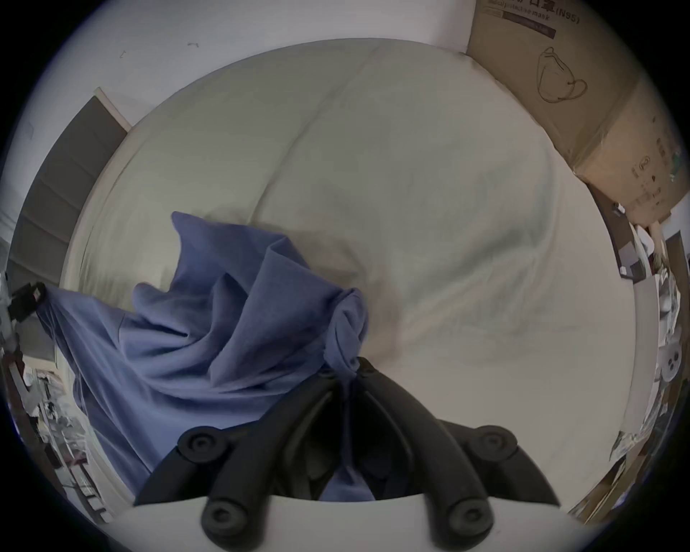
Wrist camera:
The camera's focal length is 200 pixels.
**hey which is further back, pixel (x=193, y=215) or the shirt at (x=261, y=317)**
Pixel (x=193, y=215)

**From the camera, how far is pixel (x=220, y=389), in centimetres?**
10.8 centimetres

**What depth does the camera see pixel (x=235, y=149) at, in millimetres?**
174 millimetres

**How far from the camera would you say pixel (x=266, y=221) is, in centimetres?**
14.1 centimetres

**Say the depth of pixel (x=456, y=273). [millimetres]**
122 millimetres

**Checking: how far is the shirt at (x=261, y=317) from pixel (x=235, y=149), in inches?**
7.4 inches

